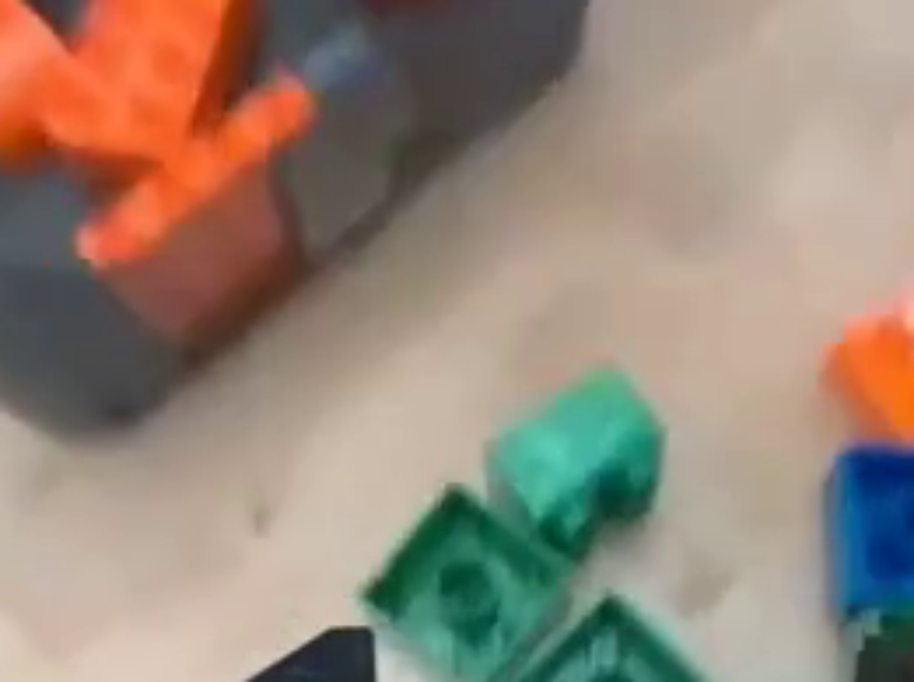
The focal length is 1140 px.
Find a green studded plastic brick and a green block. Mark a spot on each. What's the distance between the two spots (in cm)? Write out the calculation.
Green studded plastic brick: at (467, 596), depth ≈ 23.7 cm
Green block: at (576, 463), depth ≈ 23.0 cm
Offset across the image ≈ 3.5 cm
Depth offset = 23.7 - 23.0 = 0.7 cm
Total distance = sqrt(offset across the image^2 + depth offset^2) = sqrt(3.5^2 + 0.7^2) = 3.6 cm
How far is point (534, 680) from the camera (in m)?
0.232
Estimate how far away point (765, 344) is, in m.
0.271
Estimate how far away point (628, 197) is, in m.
0.286
